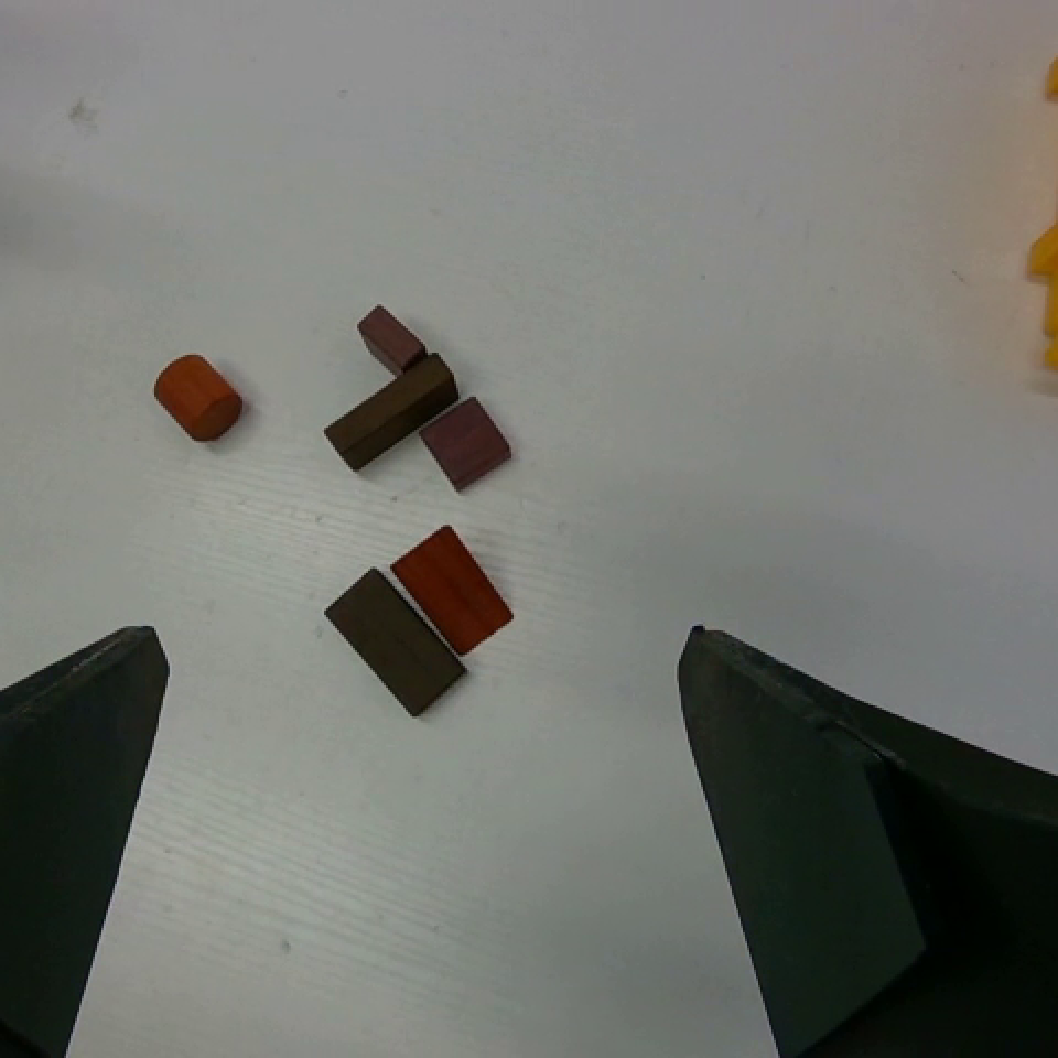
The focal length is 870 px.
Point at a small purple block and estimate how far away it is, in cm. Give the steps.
Pixel: (463, 439)
Opposite edges: (446, 413), (486, 473)
Apparent size = sqrt((486 - 446)^2 + (473 - 413)^2) = 72 px
Actual size: about 3.2 cm
Depth = focal length * actual size / apparent size = 870 * 3.2 / 72 = 38.7 cm
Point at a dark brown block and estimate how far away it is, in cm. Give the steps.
Pixel: (371, 616)
Opposite edges: (349, 589), (440, 693)
Apparent size = sqrt((440 - 349)^2 + (693 - 589)^2) = 138 px
Actual size: about 5.8 cm
Depth = focal length * actual size / apparent size = 870 * 5.8 / 138 = 36.6 cm
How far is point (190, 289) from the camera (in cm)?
42.4
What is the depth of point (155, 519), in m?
0.404
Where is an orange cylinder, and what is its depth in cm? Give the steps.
Pixel: (195, 395)
Opposite edges: (168, 368), (227, 427)
Apparent size = sqrt((227 - 168)^2 + (427 - 368)^2) = 83 px
Actual size: about 3.7 cm
Depth = focal length * actual size / apparent size = 870 * 3.7 / 83 = 38.8 cm
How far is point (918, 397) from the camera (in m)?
0.367
